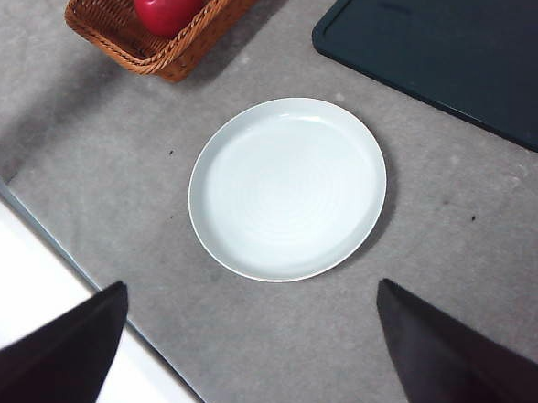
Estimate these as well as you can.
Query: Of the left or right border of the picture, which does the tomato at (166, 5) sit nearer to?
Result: left
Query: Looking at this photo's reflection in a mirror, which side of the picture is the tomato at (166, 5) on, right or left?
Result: right
